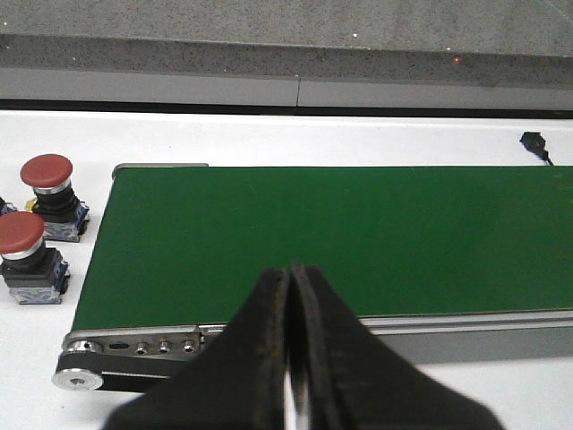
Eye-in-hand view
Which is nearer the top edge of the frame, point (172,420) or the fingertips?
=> the fingertips
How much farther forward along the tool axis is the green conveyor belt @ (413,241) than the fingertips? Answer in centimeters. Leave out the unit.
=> 21.0
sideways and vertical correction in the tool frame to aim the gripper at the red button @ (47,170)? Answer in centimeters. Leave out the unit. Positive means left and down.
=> [+18.9, +3.4]
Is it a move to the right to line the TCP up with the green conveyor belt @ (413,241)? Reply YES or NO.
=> YES
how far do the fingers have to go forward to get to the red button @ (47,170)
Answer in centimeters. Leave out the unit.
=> 24.8
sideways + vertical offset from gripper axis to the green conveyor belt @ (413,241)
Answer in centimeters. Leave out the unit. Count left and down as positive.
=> [-10.1, +8.0]
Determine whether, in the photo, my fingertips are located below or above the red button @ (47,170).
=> below
